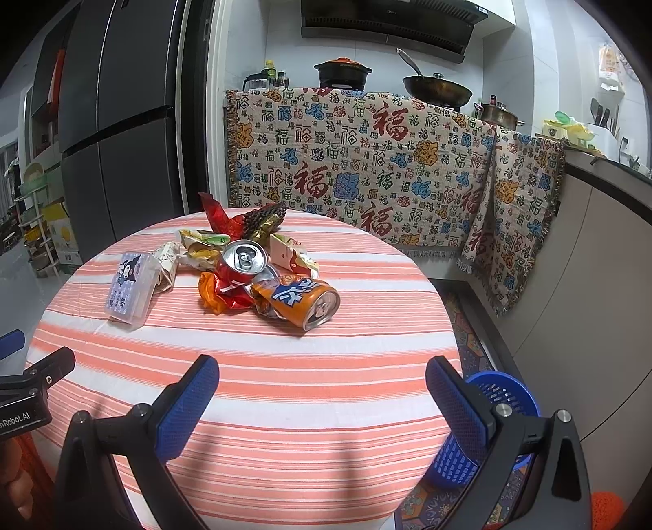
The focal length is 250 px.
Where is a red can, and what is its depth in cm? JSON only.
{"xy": [243, 258], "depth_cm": 28.6}
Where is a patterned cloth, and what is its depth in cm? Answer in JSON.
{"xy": [424, 177], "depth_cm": 77.2}
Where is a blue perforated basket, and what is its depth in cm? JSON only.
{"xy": [510, 391], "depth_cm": 43.5}
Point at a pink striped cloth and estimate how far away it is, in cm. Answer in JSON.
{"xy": [322, 425], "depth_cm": 18.5}
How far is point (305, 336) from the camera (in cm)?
27.1
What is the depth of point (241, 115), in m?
0.668
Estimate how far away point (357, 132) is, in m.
0.695
